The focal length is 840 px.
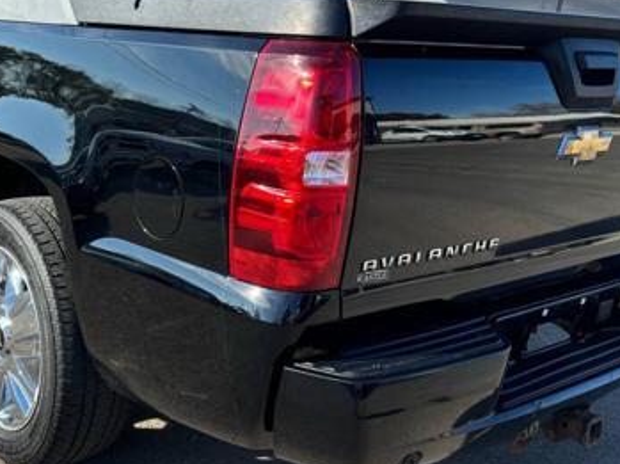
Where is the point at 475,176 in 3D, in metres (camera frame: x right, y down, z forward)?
(0.39, -0.13, 2.08)

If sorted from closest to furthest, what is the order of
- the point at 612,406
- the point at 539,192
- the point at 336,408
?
1. the point at 336,408
2. the point at 539,192
3. the point at 612,406

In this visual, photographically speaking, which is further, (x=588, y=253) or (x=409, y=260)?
(x=588, y=253)

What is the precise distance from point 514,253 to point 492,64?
51 cm

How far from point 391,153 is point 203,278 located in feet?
1.66

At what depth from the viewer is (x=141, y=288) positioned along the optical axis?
206 cm

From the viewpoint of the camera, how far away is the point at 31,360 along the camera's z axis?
8.41 ft

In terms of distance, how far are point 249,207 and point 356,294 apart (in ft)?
1.03

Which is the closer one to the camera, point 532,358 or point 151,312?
point 151,312

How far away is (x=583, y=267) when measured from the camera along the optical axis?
8.54ft

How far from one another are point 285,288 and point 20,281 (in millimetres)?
1128

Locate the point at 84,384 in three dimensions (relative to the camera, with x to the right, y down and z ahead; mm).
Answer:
(-654, 444, 2407)

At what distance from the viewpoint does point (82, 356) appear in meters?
2.37

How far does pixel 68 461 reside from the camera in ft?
8.55

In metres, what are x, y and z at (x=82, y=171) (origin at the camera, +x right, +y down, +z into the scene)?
(-0.60, -0.16, 2.16)

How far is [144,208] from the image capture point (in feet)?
6.60

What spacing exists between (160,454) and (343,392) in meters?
1.32

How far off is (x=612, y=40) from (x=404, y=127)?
845 mm

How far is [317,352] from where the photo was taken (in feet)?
6.29

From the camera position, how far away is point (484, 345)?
2.06 meters

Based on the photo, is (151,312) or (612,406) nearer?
(151,312)

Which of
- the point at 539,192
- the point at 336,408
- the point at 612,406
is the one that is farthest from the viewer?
the point at 612,406

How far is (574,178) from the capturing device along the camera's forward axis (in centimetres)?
238
